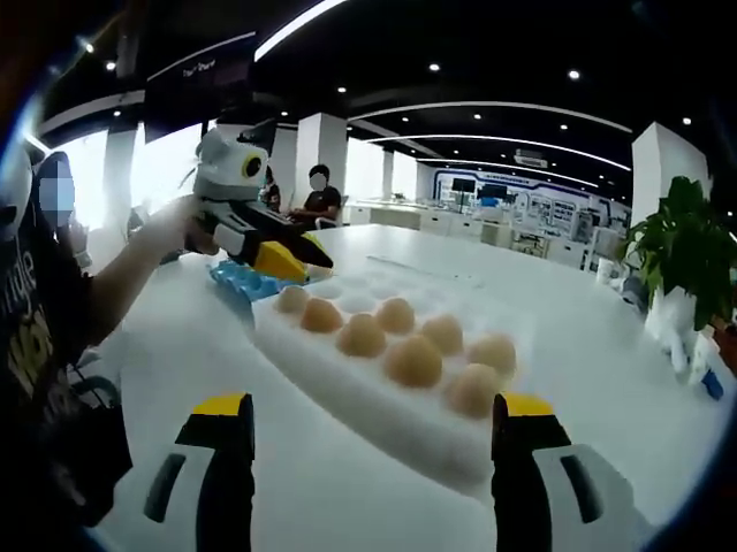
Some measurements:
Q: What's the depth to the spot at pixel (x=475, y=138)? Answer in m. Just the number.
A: 4.791
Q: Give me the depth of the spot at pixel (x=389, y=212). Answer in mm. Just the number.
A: 3393
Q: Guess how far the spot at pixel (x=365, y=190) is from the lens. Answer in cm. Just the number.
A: 583.8
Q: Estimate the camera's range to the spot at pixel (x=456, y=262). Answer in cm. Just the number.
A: 63.5
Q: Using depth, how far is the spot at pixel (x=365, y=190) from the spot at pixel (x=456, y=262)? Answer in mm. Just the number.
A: 5723
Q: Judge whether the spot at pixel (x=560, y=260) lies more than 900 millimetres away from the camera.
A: Yes
